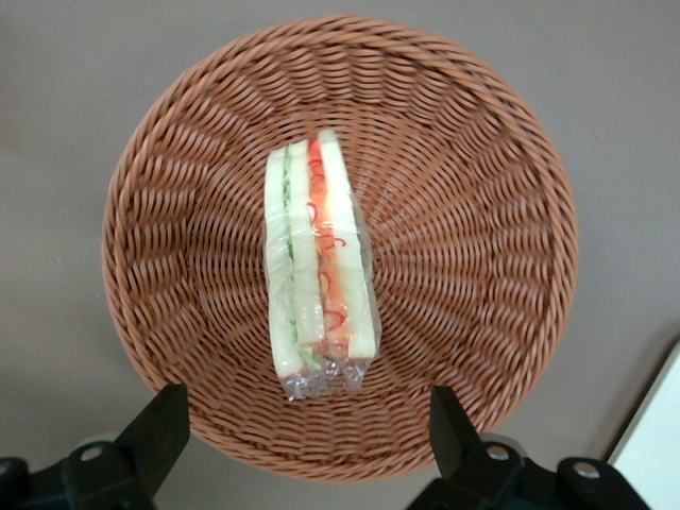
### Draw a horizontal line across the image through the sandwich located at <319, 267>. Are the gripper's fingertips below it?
Yes.

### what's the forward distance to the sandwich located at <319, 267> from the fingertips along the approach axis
Around 1.9 inches to go.

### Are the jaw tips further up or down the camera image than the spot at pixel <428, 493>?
In the camera image, the jaw tips appear further up.

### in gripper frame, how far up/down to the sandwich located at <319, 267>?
It's 1.6 inches up in the gripper's frame.

